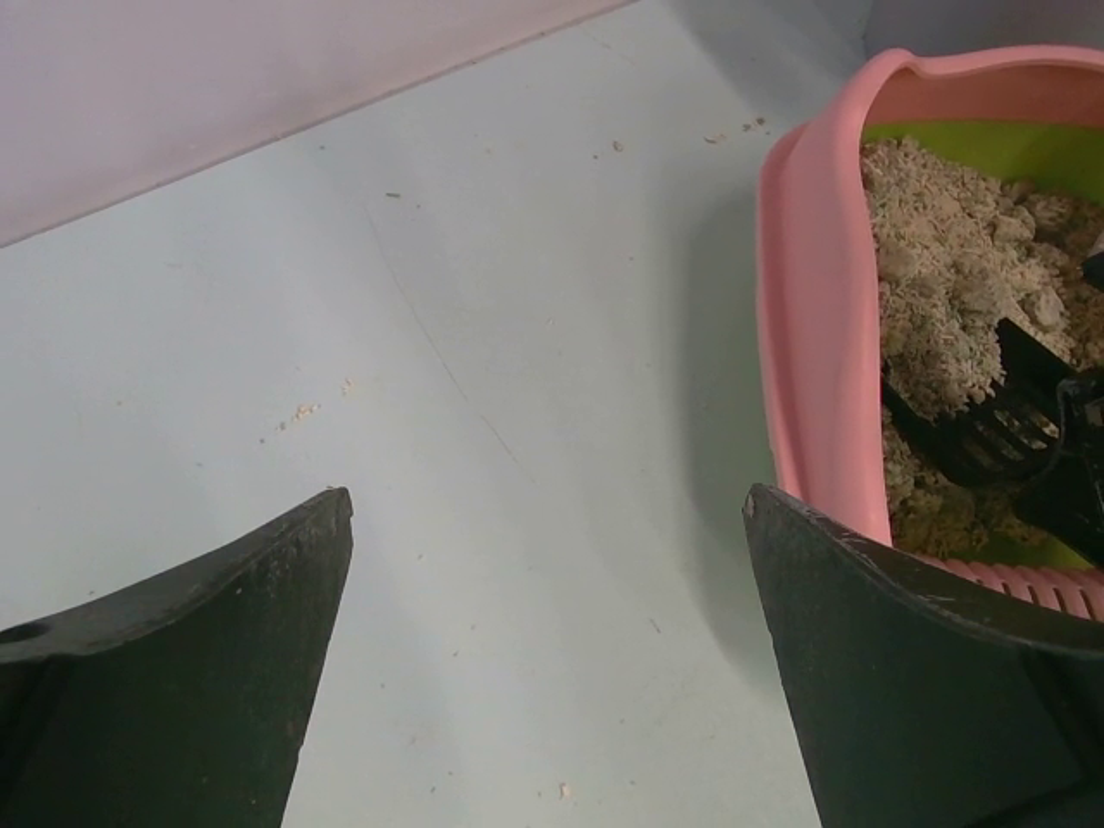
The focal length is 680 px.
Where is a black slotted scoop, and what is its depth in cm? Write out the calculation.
Location: (1032, 439)
Endpoints: (984, 486), (1057, 357)
Size in the image = sqrt((1057 - 984)^2 + (486 - 357)^2) = 148 px
True size ≈ 8.8 cm
Distance from the camera = focal length * true size / size in the image = 680 * 8.8 / 148 = 40.4 cm
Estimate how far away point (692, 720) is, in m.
0.378
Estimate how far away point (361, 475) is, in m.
0.437
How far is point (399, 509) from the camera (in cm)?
42.7
